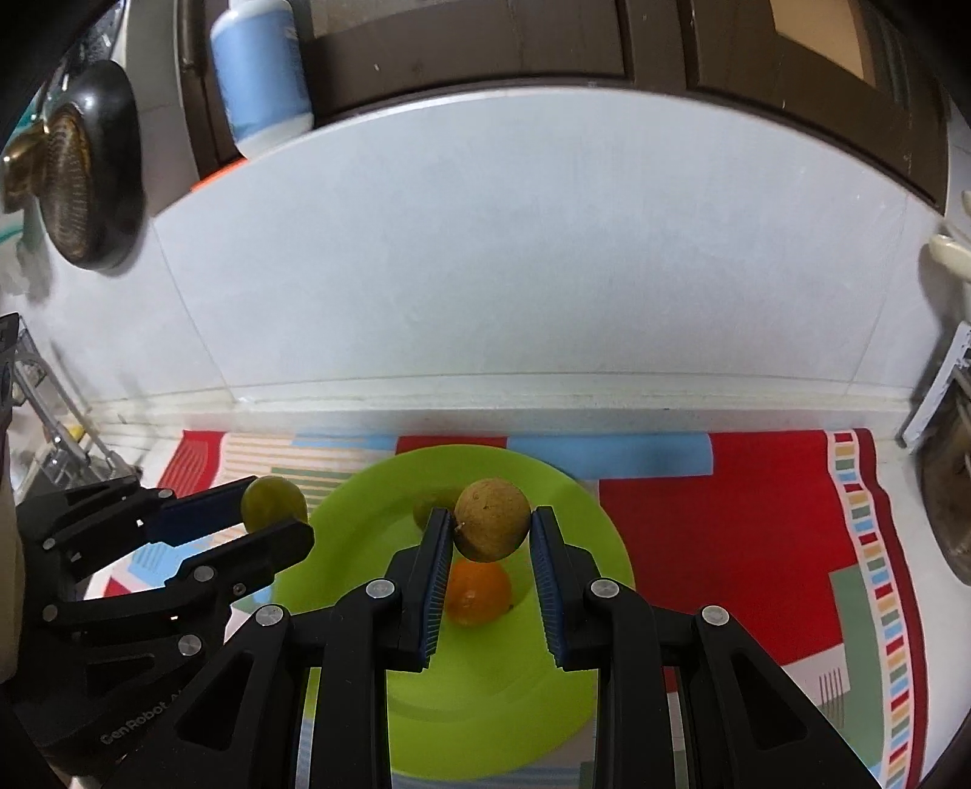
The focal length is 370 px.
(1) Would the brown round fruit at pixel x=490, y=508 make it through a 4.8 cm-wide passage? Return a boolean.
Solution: true
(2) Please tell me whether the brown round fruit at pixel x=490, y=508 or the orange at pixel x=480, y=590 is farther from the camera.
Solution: orange
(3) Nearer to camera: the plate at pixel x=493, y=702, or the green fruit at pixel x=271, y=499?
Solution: green fruit
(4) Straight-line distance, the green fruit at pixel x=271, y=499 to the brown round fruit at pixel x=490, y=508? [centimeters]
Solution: 8.6
